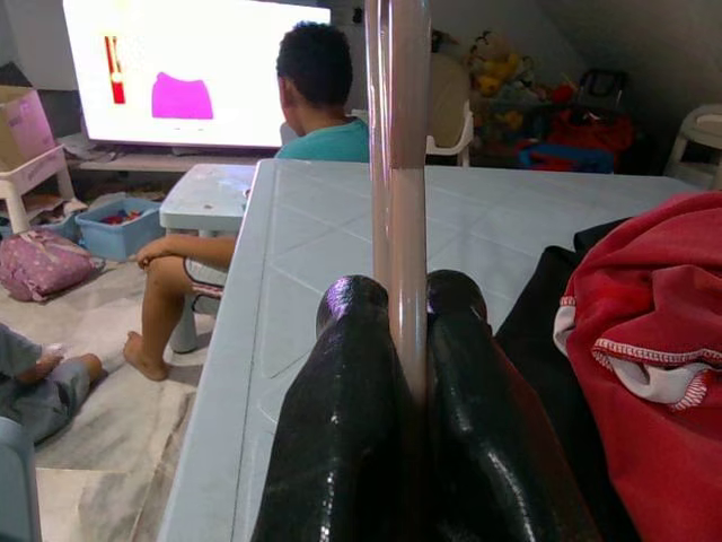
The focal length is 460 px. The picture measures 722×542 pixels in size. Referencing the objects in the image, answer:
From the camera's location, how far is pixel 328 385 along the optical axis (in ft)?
0.206

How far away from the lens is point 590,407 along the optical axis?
229 mm

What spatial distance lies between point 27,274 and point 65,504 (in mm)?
852

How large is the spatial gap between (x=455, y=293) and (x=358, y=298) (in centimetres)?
1.9

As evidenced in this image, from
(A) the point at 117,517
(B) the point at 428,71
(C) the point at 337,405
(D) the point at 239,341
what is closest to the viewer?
(C) the point at 337,405

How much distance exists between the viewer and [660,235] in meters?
0.271

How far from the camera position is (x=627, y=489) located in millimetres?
195

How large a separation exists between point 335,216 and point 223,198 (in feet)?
2.771

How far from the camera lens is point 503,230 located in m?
0.517

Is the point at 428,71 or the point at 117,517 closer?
the point at 428,71

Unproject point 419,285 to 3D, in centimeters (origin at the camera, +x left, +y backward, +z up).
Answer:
(-1.0, -8.1, -0.3)

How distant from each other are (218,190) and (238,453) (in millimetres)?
1195

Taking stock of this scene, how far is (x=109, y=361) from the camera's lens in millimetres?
1298

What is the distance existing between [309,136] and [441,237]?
1.884 ft

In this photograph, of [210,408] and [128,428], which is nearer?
[210,408]

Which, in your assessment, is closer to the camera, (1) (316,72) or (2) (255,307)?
(2) (255,307)

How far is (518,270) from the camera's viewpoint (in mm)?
426

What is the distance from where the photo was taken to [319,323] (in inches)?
3.53

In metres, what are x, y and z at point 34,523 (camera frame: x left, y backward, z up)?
(0.259, -0.361, -0.202)

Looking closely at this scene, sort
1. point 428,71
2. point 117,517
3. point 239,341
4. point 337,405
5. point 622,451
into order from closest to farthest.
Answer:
point 337,405 < point 428,71 < point 622,451 < point 239,341 < point 117,517

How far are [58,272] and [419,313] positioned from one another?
177.6 centimetres

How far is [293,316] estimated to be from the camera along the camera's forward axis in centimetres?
31.7

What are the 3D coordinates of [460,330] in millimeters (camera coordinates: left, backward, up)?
(-16, -74, -10)
